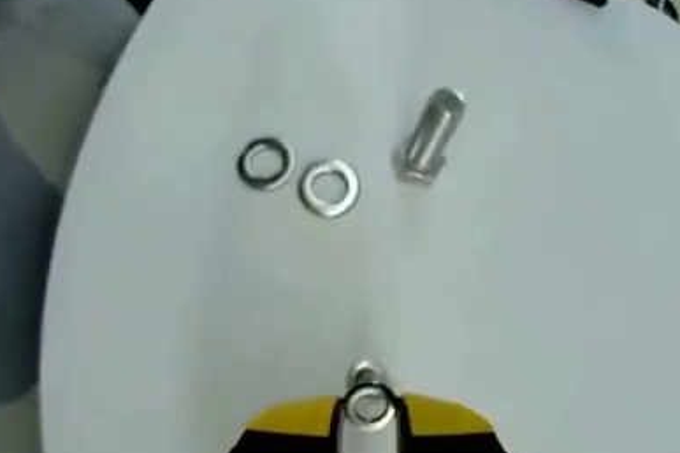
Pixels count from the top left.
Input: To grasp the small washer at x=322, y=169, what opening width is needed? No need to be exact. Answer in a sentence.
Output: I'd say 0.04m.
